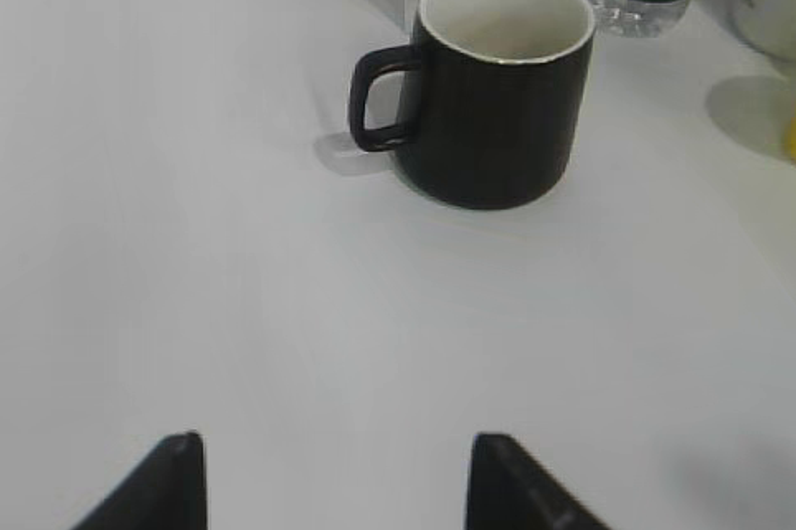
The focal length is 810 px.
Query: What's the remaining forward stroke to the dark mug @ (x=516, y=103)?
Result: Around 26.8 centimetres to go.
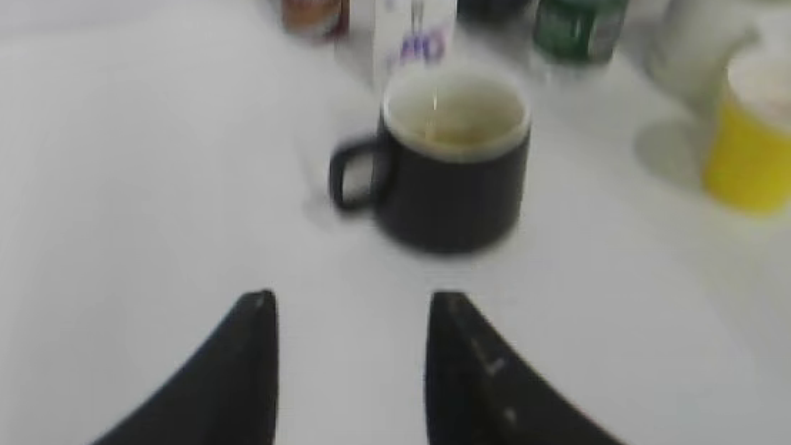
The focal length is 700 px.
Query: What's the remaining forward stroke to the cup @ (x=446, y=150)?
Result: Around 23.7 centimetres to go.
